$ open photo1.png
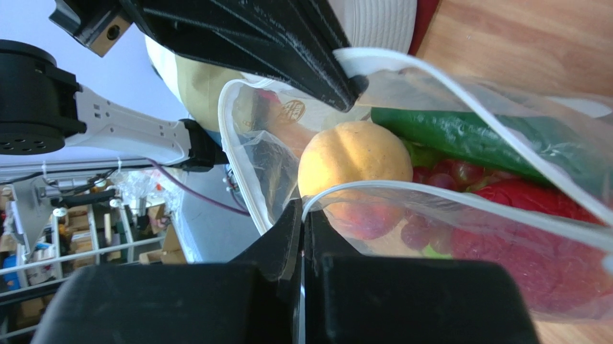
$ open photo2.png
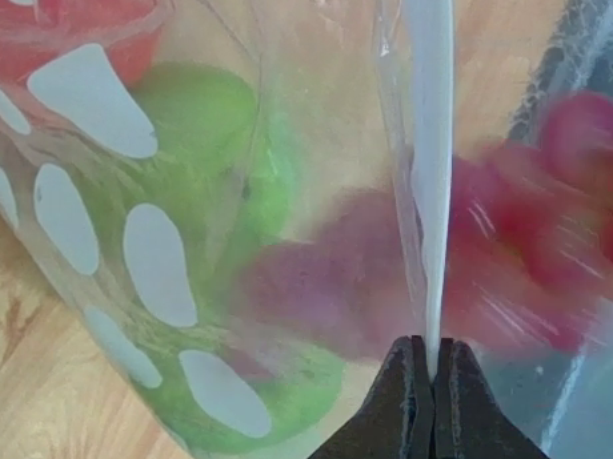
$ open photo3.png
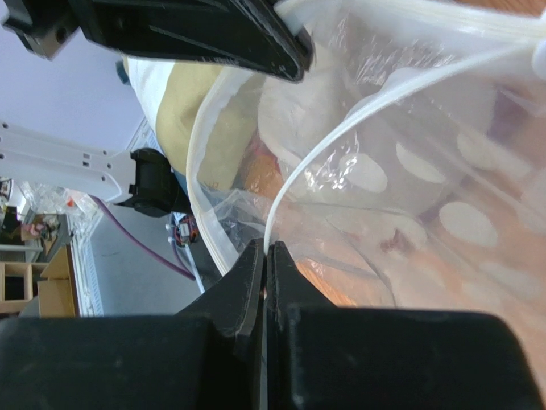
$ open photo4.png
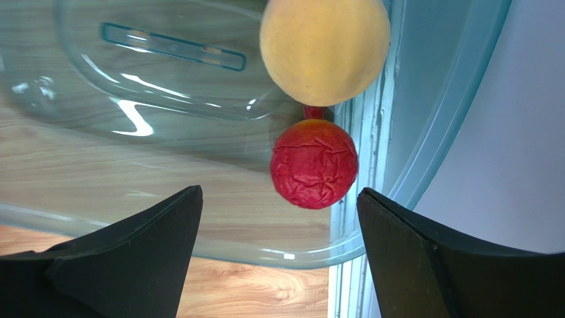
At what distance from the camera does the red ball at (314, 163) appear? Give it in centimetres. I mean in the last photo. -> The red ball at (314, 163) lies at roughly 19.2 centimetres from the camera.
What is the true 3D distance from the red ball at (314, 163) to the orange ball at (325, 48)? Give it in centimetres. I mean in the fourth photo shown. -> The real-world distance between the red ball at (314, 163) and the orange ball at (325, 48) is approximately 7.4 centimetres.
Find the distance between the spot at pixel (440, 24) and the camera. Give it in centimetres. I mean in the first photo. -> The distance from the camera to the spot at pixel (440, 24) is 29.2 centimetres.
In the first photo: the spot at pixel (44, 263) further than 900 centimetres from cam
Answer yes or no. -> No.
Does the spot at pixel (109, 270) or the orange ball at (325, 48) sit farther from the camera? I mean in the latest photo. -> Seen from the camera, of the spot at pixel (109, 270) and the orange ball at (325, 48) the further one is the orange ball at (325, 48).
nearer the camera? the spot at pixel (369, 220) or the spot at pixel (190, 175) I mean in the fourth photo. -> From the camera's viewpoint, the closer of the spot at pixel (369, 220) and the spot at pixel (190, 175) is the spot at pixel (369, 220).
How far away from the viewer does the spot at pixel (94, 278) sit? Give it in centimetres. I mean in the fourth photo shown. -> The spot at pixel (94, 278) is at a depth of 6.5 centimetres.
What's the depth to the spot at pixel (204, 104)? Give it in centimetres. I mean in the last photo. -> The image puts the spot at pixel (204, 104) at a depth of 23.8 centimetres.
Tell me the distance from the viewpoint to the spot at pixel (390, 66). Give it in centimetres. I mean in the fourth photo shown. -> Along the camera's viewing axis, the spot at pixel (390, 66) is 22.9 centimetres out.
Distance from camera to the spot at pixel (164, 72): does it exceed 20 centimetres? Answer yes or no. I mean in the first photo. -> Yes.
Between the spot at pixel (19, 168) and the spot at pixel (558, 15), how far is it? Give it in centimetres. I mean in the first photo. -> The distance from the spot at pixel (558, 15) to the spot at pixel (19, 168) is 99.6 centimetres.
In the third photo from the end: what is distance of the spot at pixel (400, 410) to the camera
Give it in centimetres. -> Along the camera's viewing axis, the spot at pixel (400, 410) is 10.8 centimetres out.
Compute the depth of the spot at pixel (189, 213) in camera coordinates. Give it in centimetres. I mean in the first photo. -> The distance between the lens and the spot at pixel (189, 213) is 95.7 centimetres.
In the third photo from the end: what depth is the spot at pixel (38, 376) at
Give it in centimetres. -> The estimated depth of the spot at pixel (38, 376) from the camera is 34.0 centimetres.
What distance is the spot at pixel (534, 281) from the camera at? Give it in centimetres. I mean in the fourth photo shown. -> Measured from the camera, the spot at pixel (534, 281) is 4.8 centimetres away.
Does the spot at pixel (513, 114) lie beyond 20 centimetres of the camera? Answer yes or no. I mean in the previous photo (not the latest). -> Yes.
